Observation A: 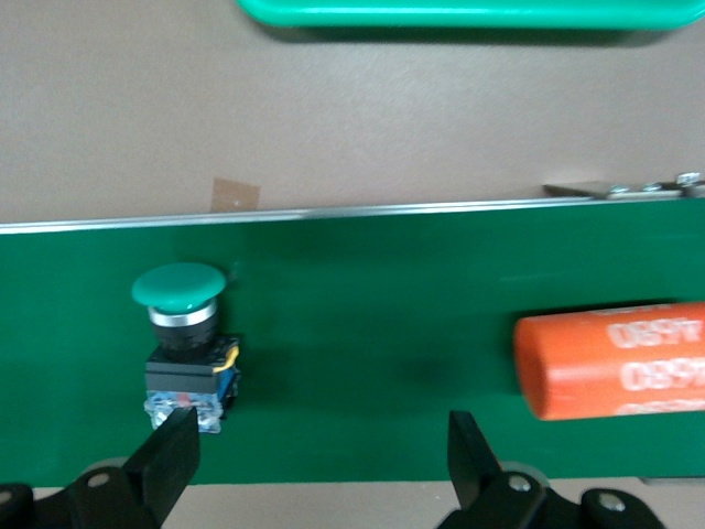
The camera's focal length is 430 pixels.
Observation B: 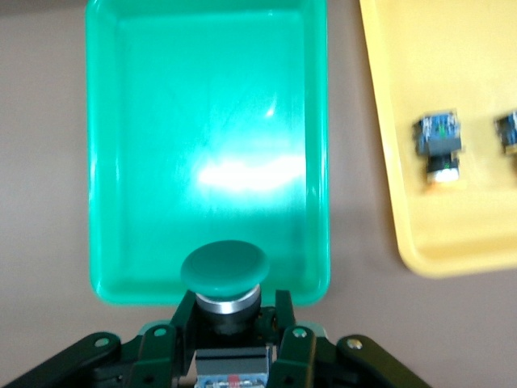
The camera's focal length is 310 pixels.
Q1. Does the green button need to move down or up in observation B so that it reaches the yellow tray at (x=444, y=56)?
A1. up

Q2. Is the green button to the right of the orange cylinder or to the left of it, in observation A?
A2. left

